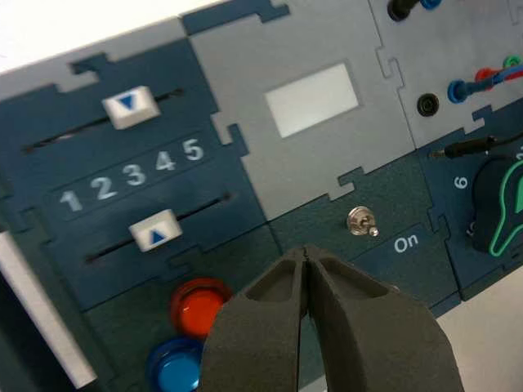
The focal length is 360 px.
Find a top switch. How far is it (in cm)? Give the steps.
Location: (363, 221)
Opposite edges: (346, 221), (375, 221)
Size in the image = 375 - 346 = 29 px
Actual size ≈ 1.7 cm
Distance = focal length · actual size / size in the image = 360 · 1.7 / 29 = 21.1 cm
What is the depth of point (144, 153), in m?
0.169
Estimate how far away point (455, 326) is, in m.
0.336
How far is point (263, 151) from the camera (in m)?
0.185
